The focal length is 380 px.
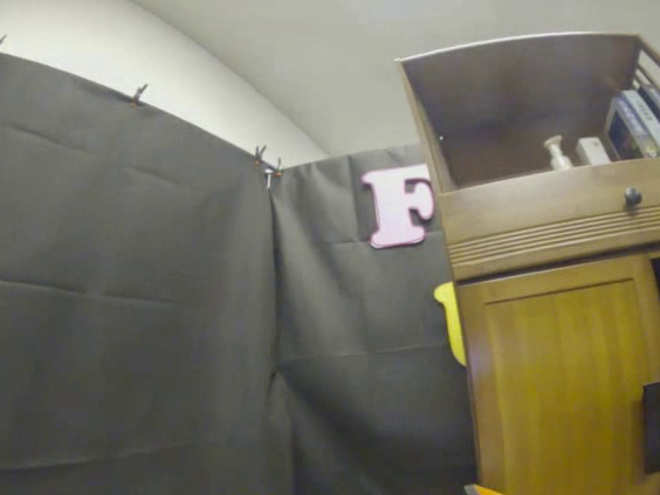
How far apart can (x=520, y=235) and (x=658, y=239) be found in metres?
0.245

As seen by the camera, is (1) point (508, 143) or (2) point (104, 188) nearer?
(2) point (104, 188)

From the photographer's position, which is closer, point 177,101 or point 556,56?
point 556,56

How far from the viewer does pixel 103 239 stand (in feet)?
2.655

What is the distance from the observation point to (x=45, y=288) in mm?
628

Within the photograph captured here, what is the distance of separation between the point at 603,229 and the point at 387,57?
102.58 inches

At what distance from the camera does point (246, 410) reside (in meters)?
0.957

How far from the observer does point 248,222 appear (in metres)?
1.363

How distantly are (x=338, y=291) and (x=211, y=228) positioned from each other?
0.500 meters

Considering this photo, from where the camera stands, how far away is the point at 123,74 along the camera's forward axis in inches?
59.13

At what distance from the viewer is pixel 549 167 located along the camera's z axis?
95.9 cm

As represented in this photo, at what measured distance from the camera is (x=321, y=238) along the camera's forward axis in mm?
1412

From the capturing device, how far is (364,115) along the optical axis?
3.168 meters

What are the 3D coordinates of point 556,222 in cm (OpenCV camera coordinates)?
(36.1, -6.0, 52.8)

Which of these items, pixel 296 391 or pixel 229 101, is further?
pixel 229 101

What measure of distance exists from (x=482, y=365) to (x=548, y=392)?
0.377 feet

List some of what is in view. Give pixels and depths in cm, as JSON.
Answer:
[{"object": "small round knob", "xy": [632, 197], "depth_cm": 46.0}]

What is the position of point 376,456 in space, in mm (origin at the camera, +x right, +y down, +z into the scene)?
(142, 772, 1038)
